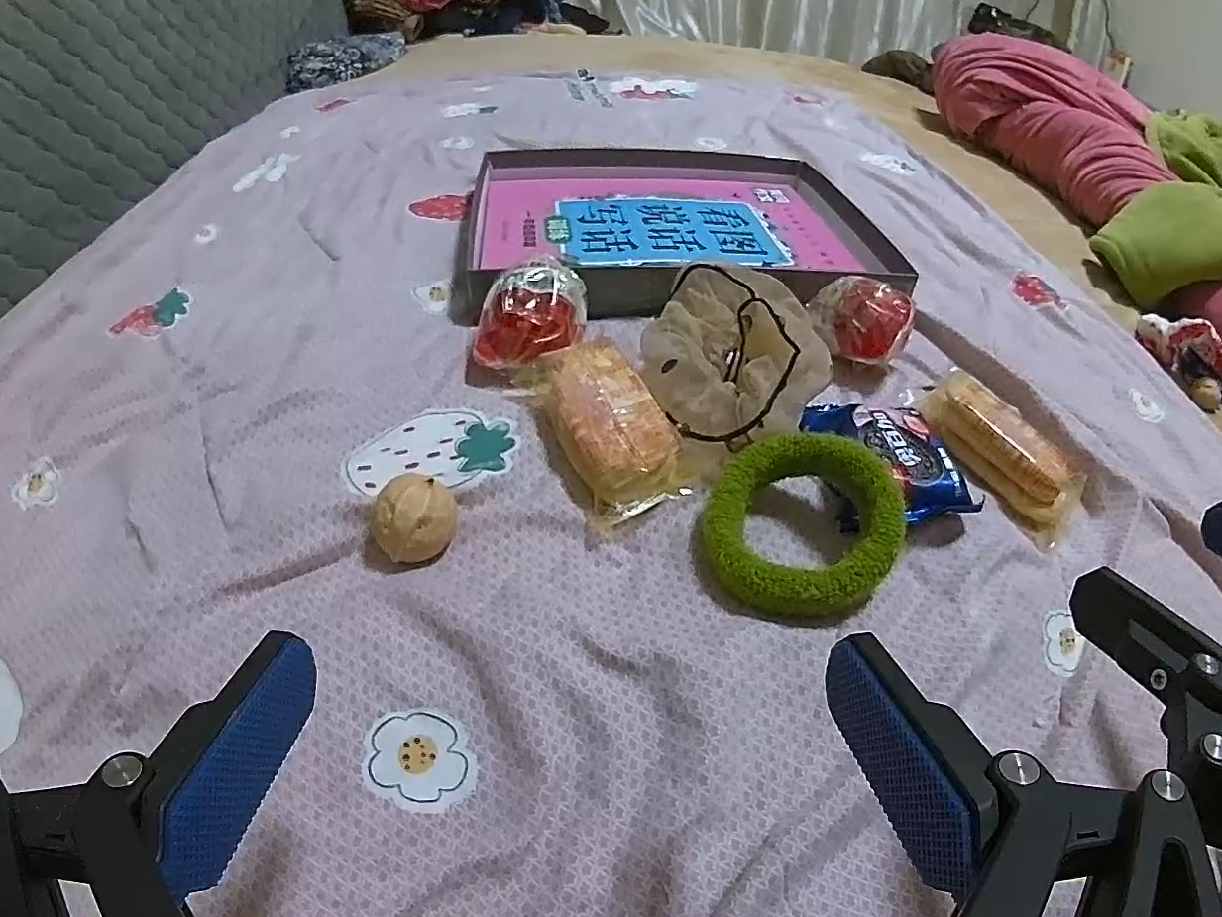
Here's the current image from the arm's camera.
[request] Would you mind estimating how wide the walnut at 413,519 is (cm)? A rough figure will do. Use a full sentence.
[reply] A gripper closing on the walnut at 413,519 needs an opening of about 3cm.
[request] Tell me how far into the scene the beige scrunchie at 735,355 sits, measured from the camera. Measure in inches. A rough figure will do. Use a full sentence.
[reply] The beige scrunchie at 735,355 has a depth from the camera of 11in.
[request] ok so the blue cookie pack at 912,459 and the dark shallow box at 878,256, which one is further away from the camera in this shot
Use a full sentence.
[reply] Comparing how far the blue cookie pack at 912,459 and the dark shallow box at 878,256 are from the camera, the farther is the dark shallow box.
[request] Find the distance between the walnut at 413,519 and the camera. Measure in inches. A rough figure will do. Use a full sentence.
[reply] The distance between the lens and the walnut at 413,519 is 9in.
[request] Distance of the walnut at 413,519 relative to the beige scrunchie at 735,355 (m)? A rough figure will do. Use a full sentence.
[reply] Going straight from the beige scrunchie at 735,355 to the walnut at 413,519 covers 0.16m.
